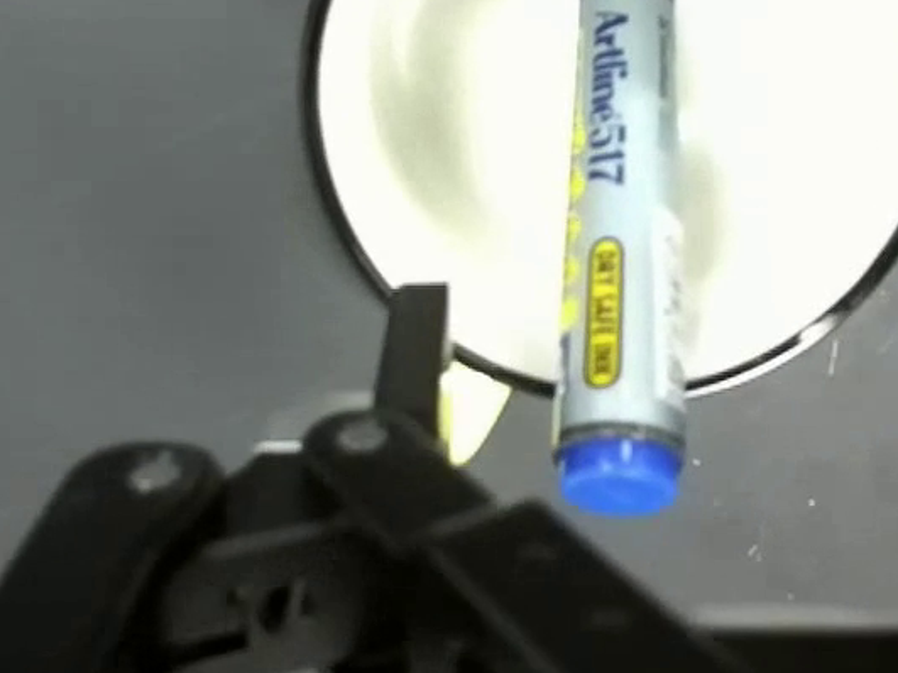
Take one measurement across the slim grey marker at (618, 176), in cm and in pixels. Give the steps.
Physical size ≈ 1.5 cm
Edge pixels: (572, 175), (675, 178)
Apparent size = √((675 - 572)² + (178 - 175)²) = 103 px
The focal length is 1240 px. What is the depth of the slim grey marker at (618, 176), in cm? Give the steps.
Depth = focal length · physical size / apparent size = 1240 · 1.5 / 103 = 18.1 cm
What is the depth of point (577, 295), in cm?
18.1
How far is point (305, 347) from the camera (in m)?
0.28
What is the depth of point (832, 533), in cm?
29.9
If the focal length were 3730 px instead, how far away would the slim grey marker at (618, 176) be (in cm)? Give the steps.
Depth = focal length · physical size / apparent size = 3730 · 1.5 / 103 = 54.3 cm
